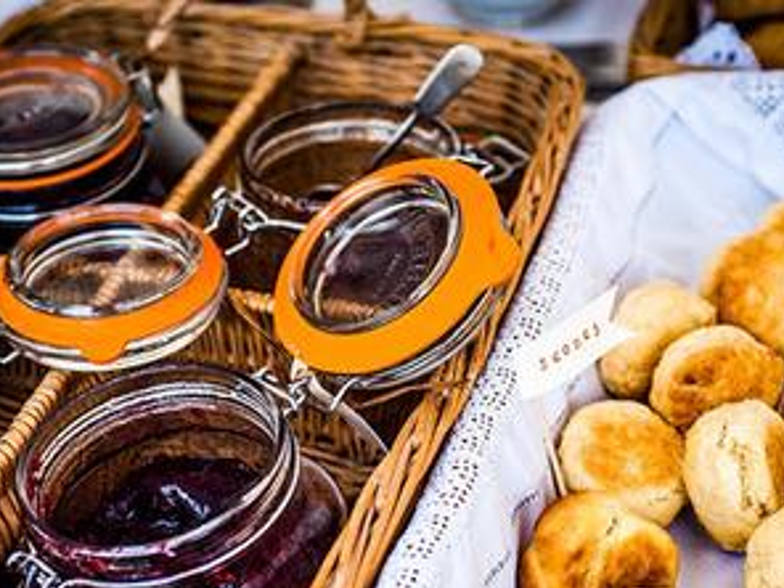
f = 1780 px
Prompt: Can you estimate how long the orange rubber gasket at x=435, y=308 is in centimetres?
Response: 8.7 centimetres

Prompt: I'd like to know the distance between the orange rubber gasket at x=435, y=308 and the jar filled with dark red jam at x=168, y=523. Give it in centimetres.
Response: 11.8 centimetres

Prompt: Judging by the image, how wide do you think the glass jar lid at x=395, y=271 is in centimetres?
Response: 9.3 centimetres

Prompt: Need the closer of the jar filled with dark red jam at x=168, y=523 and the metal spoon at x=419, y=107 to the camera.
Response: The jar filled with dark red jam

Prompt: what depth is the orange rubber gasket at x=435, y=308 at
Give it in centimetres.
Response: 61.4 centimetres

